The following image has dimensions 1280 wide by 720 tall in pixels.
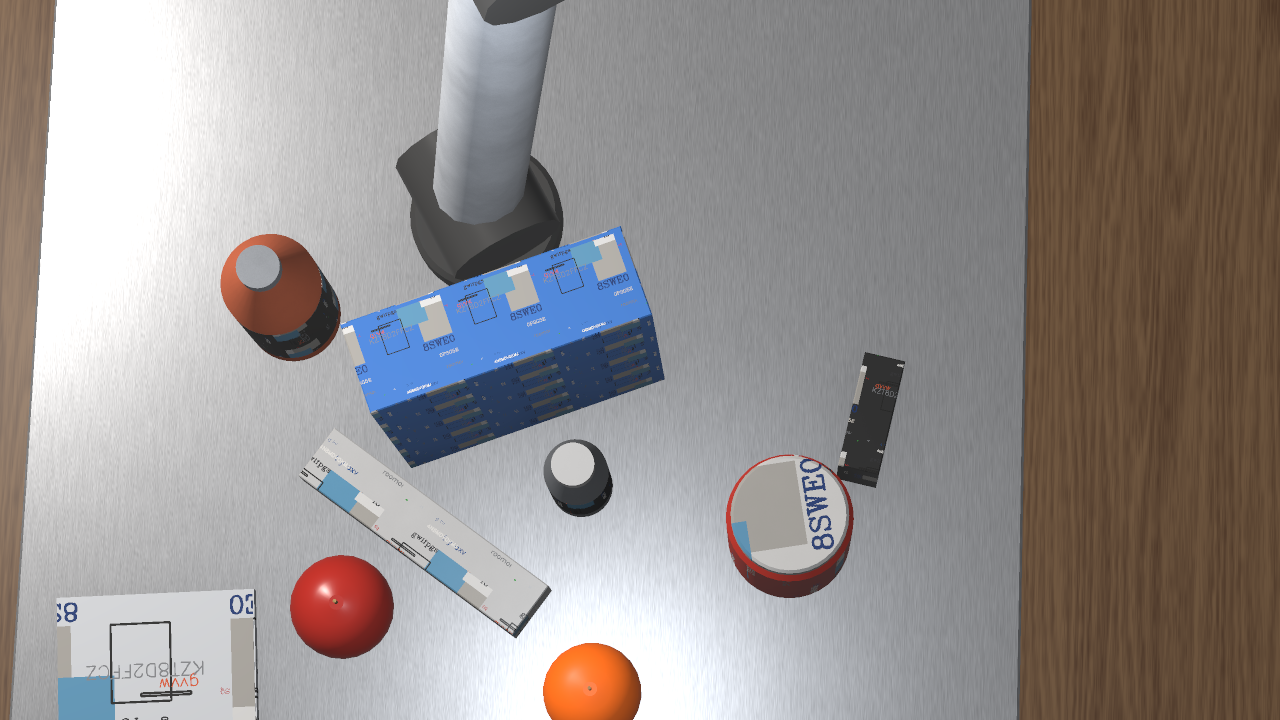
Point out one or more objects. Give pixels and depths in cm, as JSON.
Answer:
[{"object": "box", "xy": [425, 533], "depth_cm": 253.3}]

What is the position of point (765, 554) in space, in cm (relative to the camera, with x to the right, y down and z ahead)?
(8.5, 13.2, 241.5)

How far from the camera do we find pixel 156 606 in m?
2.56

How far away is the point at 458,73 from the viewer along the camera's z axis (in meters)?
2.16

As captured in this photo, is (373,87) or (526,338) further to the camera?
(373,87)

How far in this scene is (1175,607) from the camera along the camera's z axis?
3.30 meters

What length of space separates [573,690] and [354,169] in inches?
16.74

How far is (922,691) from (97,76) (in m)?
0.76

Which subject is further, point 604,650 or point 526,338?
point 604,650

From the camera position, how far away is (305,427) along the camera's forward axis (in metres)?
2.58

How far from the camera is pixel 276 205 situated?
261.3 cm

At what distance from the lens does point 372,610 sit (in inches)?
98.48

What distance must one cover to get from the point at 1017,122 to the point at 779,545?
0.40 meters

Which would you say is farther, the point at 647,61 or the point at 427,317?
the point at 647,61

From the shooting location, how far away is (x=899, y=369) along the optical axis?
250.3 cm

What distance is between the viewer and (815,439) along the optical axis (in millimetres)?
2570

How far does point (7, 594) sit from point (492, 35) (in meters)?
1.44

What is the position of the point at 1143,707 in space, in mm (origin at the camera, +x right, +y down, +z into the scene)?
(464, 320, 3285)
